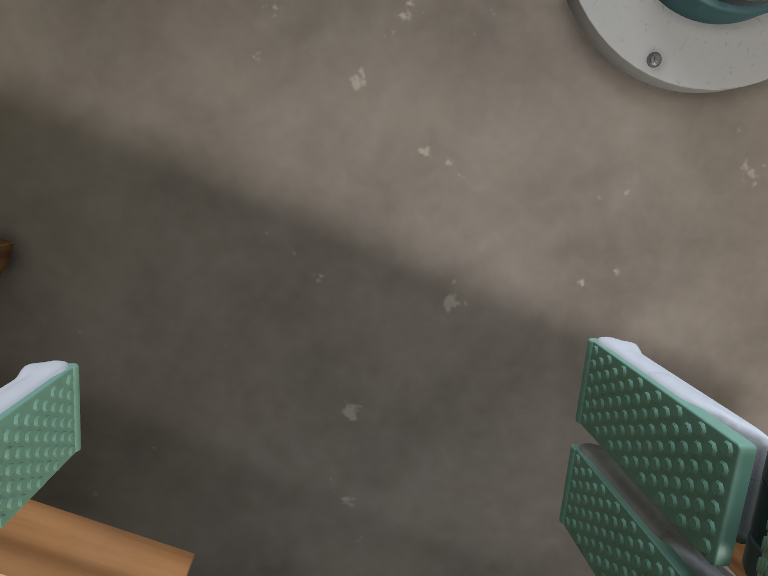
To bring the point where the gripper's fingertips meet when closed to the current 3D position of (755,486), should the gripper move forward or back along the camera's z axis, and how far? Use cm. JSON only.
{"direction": "back", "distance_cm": 5.0}

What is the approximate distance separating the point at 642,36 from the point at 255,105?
2.197 feet

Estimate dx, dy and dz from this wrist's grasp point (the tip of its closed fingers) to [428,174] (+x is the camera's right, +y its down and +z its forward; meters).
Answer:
(0.095, -0.245, 0.912)

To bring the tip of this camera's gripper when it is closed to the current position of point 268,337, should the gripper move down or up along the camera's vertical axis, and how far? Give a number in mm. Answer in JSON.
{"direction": "down", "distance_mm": 52}

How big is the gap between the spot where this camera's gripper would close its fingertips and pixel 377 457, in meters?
1.057

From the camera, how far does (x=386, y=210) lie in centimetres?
109.1

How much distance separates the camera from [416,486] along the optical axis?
3.946ft

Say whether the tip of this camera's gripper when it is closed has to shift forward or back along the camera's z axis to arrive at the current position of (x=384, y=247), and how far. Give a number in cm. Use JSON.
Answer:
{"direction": "forward", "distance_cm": 93.4}

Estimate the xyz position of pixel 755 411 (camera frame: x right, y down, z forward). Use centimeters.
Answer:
(75.3, 25.0, 121.6)

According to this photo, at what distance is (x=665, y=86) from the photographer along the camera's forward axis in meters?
1.059

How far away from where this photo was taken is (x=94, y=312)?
109.5cm

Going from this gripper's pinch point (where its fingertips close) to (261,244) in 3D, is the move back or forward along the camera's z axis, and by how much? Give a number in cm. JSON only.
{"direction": "forward", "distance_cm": 91.9}

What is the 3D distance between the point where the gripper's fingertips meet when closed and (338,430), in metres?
1.029

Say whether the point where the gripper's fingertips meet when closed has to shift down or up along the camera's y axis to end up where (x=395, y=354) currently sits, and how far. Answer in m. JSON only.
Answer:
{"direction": "down", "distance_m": 0.087}

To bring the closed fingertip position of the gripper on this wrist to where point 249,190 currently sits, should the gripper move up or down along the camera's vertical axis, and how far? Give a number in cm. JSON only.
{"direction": "up", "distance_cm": 21.4}

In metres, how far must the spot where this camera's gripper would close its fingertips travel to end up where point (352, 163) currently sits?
0.939

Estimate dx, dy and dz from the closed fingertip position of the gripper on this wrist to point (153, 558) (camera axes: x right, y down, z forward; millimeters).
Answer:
(-170, 176, 309)

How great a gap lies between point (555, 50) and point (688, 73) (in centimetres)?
22.8

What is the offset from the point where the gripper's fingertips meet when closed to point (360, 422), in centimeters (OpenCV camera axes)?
(-3.2, 22.2, 99.8)

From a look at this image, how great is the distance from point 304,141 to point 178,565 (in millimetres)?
751
